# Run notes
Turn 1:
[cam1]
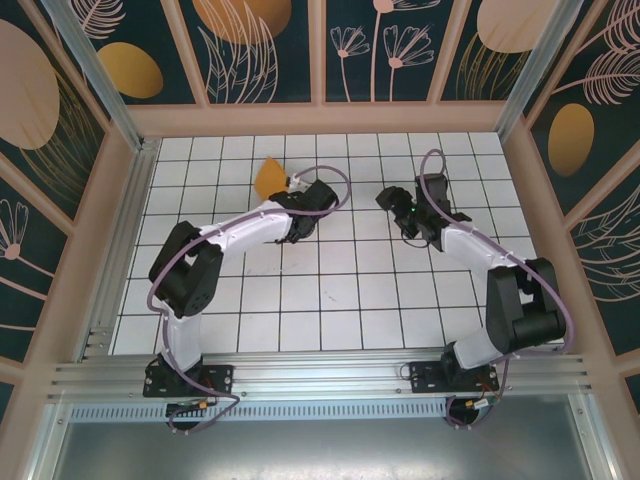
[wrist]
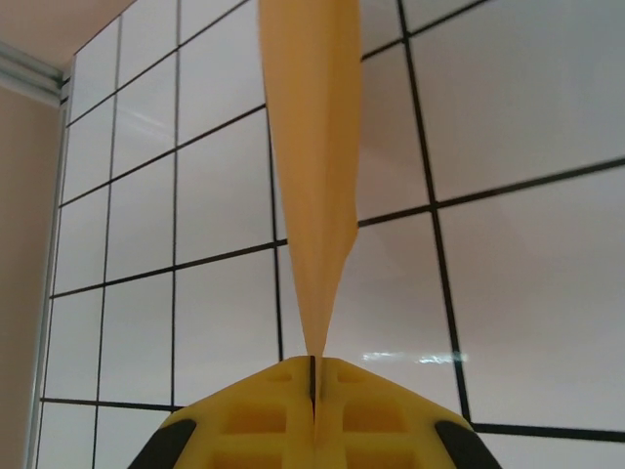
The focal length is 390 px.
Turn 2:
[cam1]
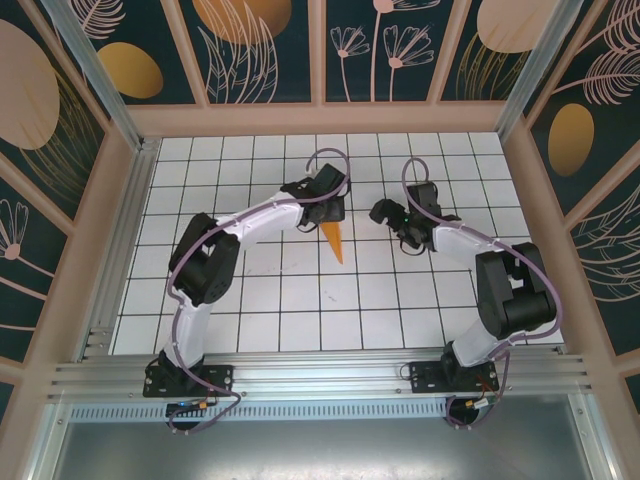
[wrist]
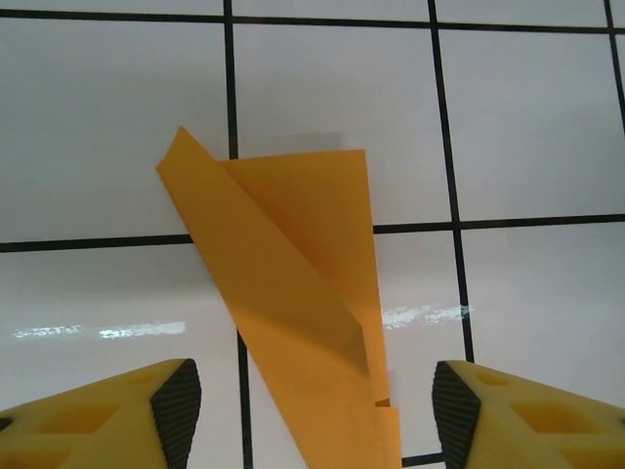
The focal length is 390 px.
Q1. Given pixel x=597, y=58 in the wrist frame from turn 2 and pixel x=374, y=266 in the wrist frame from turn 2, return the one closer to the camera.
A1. pixel x=374, y=266 in the wrist frame from turn 2

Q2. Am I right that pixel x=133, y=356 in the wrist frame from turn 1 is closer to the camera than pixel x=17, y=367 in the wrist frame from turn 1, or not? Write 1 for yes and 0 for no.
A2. 1

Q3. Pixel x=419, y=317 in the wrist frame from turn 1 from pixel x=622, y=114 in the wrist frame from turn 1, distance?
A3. 0.118 metres

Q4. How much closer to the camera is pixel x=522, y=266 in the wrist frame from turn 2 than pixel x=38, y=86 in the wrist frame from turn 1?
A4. 0.338 metres

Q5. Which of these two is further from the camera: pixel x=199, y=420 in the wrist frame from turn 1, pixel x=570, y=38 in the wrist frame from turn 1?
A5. pixel x=570, y=38 in the wrist frame from turn 1

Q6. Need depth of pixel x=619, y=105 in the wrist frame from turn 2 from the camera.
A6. 0.199 metres

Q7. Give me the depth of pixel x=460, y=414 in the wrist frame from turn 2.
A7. 0.078 metres

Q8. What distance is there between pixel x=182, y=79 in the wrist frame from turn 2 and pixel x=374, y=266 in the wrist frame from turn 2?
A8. 0.118 metres

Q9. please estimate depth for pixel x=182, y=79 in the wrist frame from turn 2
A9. 0.170 metres

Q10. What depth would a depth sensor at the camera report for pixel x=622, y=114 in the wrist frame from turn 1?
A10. 0.153 metres

